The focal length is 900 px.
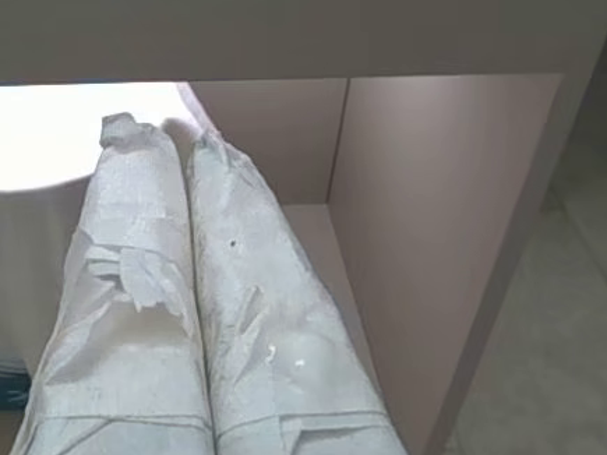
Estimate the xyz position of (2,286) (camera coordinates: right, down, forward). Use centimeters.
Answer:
(-21.8, 4.3, 62.9)

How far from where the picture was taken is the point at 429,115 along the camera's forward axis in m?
0.69

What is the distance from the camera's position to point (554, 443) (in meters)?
1.32

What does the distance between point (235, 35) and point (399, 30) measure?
0.08 metres

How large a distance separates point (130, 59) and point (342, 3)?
10.4 cm

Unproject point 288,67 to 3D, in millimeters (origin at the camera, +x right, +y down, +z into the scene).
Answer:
(-10, -80, 461)

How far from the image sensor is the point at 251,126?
3.075 feet

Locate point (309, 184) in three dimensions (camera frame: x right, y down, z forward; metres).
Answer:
(0.001, -0.046, 0.993)

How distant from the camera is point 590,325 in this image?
58.46 inches

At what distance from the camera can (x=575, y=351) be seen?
144.2 cm

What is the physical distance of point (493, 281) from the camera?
23.41 inches

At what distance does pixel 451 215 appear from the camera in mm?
645

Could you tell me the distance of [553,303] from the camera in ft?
4.93

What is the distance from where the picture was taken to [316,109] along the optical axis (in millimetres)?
929
